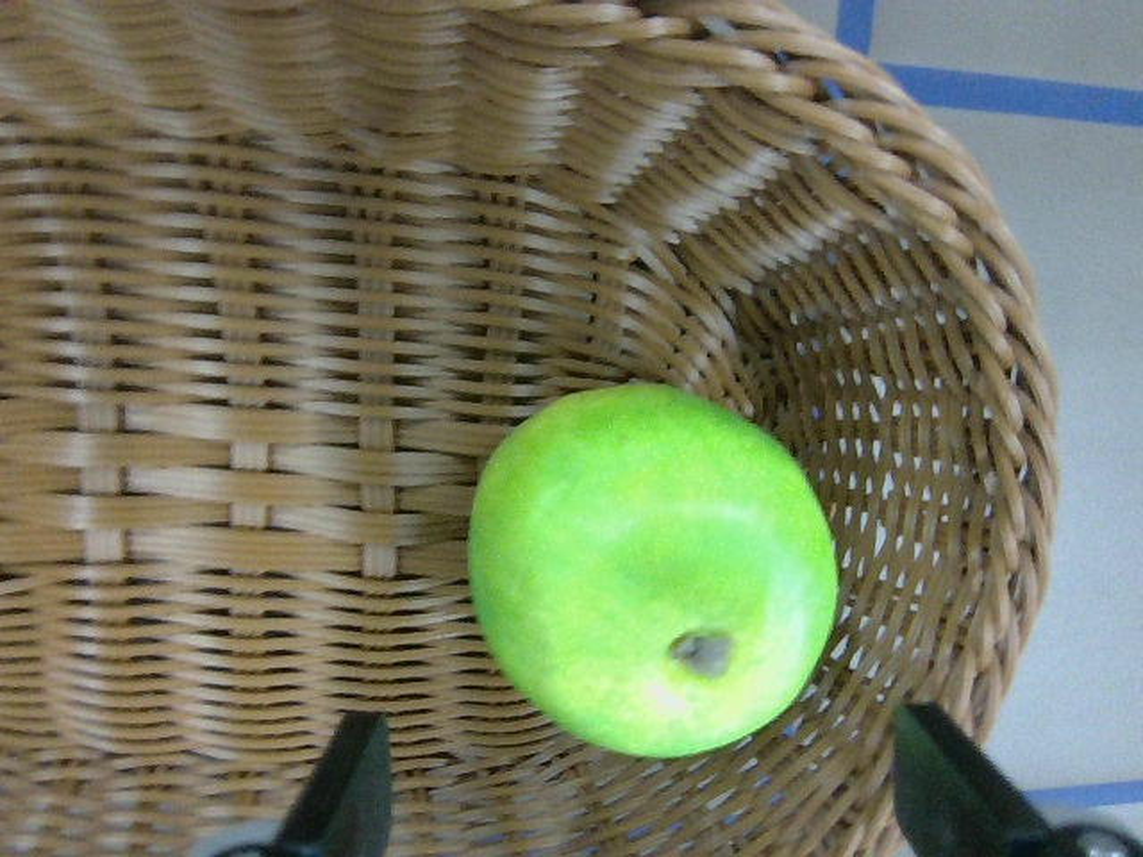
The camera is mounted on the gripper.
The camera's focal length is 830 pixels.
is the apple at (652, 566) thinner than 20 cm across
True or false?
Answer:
true
